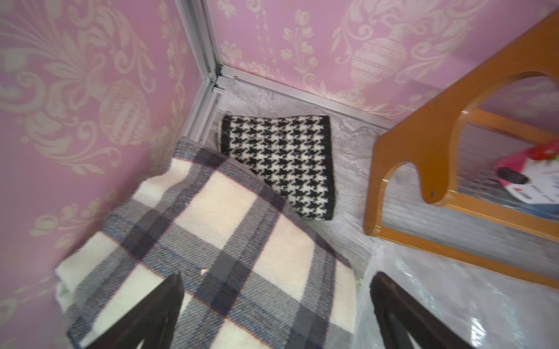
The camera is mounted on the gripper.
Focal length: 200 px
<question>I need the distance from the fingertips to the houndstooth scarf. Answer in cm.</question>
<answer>26.2</answer>
